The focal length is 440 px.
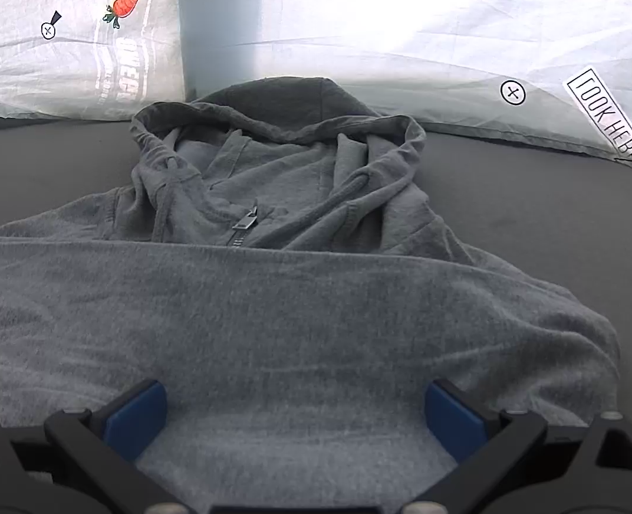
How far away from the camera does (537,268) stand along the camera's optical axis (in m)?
0.236

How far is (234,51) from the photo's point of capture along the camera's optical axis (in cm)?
43.5

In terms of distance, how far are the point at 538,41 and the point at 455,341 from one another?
40.1 centimetres

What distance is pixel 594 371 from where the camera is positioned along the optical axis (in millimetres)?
125

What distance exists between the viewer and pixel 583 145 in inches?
15.96

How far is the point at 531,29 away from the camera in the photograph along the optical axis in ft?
1.232

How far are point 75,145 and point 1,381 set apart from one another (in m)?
0.375

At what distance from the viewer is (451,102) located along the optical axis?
1.426 feet

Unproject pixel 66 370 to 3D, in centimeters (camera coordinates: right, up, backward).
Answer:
(-8.5, -3.8, -12.9)

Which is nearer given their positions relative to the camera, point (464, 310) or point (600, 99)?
point (464, 310)

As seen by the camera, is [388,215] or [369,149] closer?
[388,215]

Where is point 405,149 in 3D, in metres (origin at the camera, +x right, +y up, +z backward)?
(0.062, 0.075, -0.294)

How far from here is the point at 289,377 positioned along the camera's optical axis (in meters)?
0.137

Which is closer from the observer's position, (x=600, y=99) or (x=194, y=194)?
(x=194, y=194)

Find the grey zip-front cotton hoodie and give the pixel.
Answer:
[279,200]

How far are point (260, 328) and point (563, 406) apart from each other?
0.346 ft

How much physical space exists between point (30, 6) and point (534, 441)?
66.8 centimetres

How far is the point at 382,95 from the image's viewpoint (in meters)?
0.446
